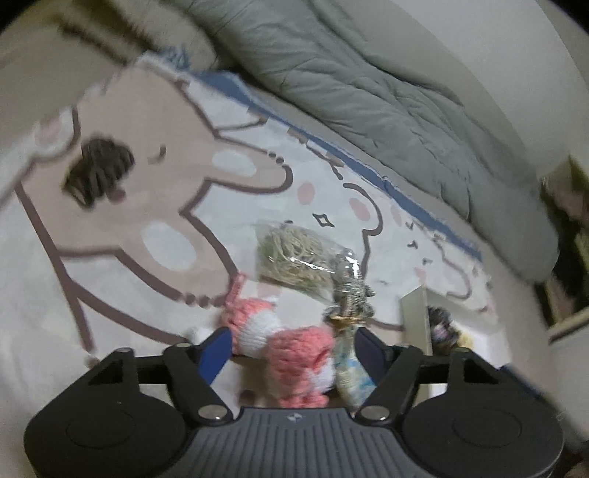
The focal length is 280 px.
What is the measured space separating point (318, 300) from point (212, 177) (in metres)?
0.209

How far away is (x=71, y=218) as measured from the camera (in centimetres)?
21.4

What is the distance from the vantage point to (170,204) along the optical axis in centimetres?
28.9

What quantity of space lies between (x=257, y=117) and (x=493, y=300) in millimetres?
765

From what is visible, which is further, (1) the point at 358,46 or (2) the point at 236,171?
(1) the point at 358,46

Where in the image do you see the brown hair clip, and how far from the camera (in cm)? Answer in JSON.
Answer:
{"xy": [98, 173], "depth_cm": 22.3}

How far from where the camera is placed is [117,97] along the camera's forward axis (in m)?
0.279

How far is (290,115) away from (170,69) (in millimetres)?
280

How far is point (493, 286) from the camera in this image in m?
0.685

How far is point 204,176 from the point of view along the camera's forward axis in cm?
32.9

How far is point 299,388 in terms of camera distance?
19.7 centimetres

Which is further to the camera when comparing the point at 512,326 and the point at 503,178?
the point at 503,178

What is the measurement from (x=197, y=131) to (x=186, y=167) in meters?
0.080

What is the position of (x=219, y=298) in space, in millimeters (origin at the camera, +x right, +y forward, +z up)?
(-74, 267, -29)

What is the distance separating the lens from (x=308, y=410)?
63mm

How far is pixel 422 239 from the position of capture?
1.735 ft

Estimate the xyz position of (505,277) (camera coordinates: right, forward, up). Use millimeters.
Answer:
(778, 795, -30)

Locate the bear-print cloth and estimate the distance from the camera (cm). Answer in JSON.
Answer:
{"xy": [147, 206], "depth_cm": 27.2}

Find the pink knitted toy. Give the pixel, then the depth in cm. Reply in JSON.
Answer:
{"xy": [291, 349], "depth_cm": 19.5}

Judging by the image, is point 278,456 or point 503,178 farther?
point 503,178
